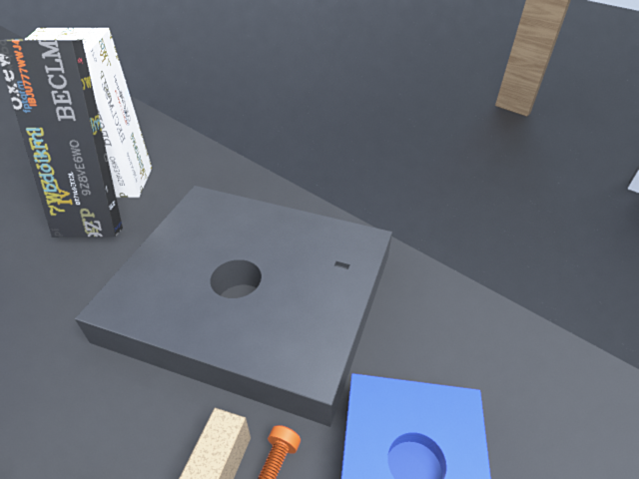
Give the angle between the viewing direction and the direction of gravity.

46 degrees.

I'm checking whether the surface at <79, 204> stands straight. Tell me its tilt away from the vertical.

18 degrees.

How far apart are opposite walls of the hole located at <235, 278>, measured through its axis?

38 mm.

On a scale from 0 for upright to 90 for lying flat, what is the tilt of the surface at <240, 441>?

1 degree.

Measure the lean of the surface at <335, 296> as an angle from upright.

90 degrees.

